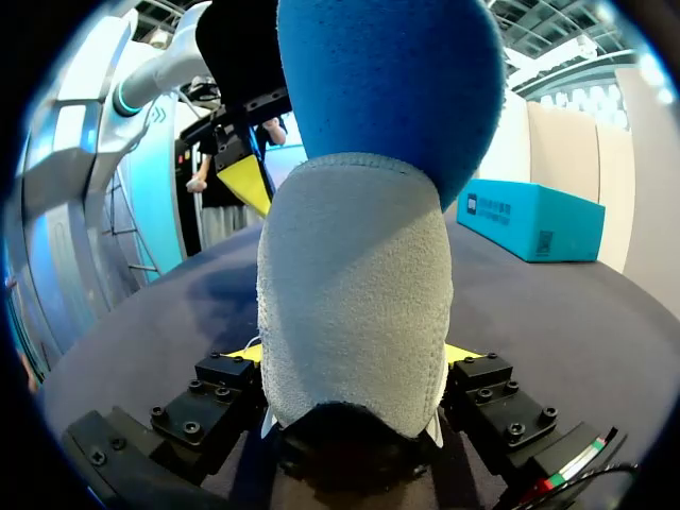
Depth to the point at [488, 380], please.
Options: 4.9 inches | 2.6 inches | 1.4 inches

2.6 inches

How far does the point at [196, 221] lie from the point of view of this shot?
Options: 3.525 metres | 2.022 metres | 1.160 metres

2.022 metres

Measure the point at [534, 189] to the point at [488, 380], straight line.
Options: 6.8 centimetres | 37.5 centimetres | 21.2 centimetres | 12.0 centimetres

37.5 centimetres

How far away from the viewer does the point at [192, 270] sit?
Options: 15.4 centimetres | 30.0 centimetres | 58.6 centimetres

30.0 centimetres

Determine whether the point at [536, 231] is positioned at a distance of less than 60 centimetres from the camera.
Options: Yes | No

Yes

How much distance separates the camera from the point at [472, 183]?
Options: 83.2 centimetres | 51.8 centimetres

51.8 centimetres

